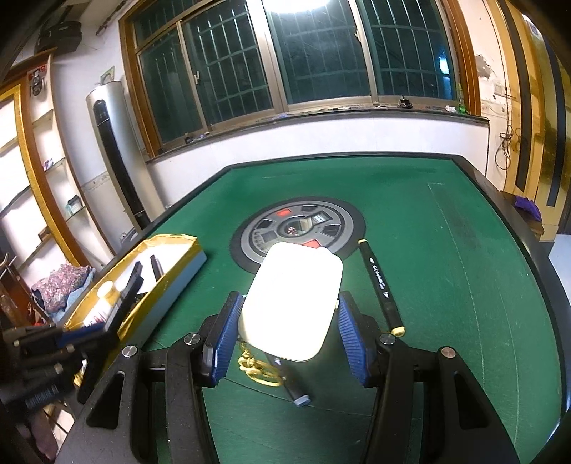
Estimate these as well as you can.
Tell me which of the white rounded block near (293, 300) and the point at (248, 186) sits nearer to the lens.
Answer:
white rounded block near (293, 300)
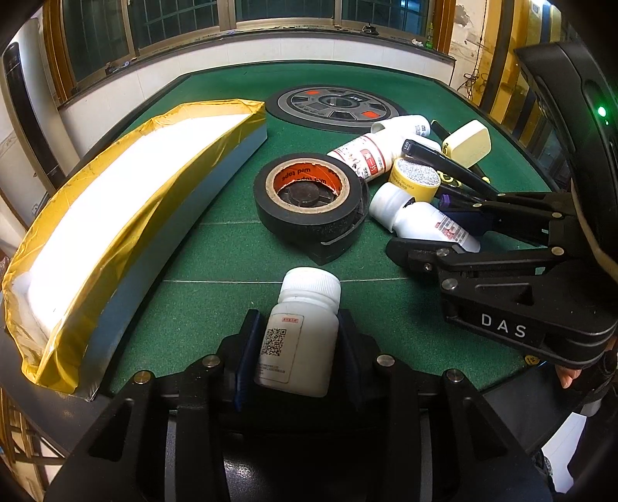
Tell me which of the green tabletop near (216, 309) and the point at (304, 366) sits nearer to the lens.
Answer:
point at (304, 366)
